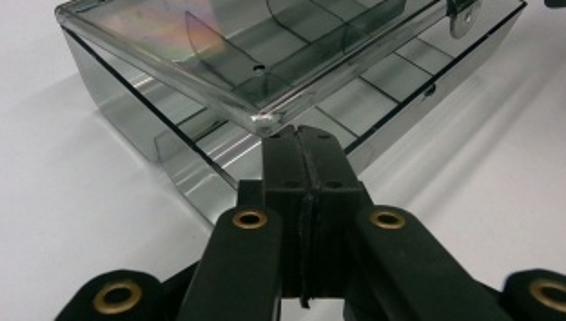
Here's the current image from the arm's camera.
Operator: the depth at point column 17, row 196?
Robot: 15.9 cm
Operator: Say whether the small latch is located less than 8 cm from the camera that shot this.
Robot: No
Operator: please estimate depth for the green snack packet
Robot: Not in view
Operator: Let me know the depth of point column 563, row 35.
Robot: 27.1 cm
